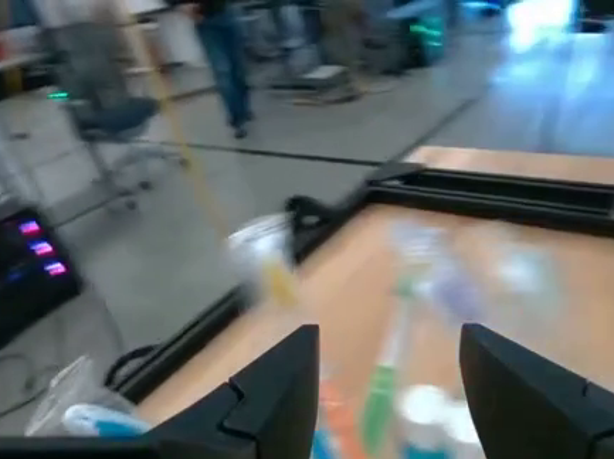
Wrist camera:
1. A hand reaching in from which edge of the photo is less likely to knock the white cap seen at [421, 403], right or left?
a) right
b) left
b) left
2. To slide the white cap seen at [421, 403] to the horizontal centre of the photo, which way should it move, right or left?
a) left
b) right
a) left
